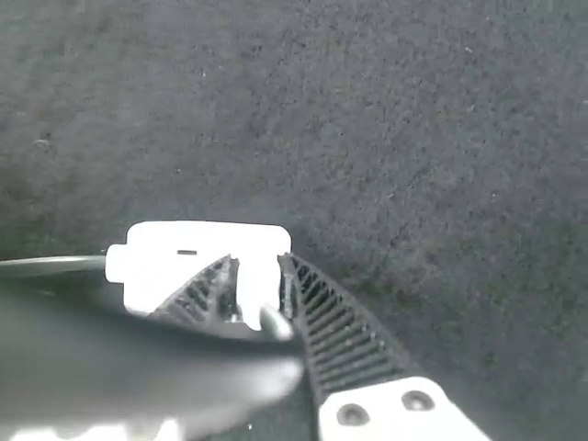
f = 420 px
In this image, the depth of the point at (396, 368) is roughly 0.085 m.
In this photo, of the point at (369, 393) and the point at (539, 238), the more distant one is the point at (539, 238).
In this image, the depth of the point at (390, 103) is roughly 0.139 m.
From the lens, the point at (258, 279) is about 0.124 m away.
Measured point to point, the point at (440, 69) and the point at (570, 172) are 0.056 m apart.
Between the point at (390, 103) and the point at (396, 368), the distance is 0.088 m.
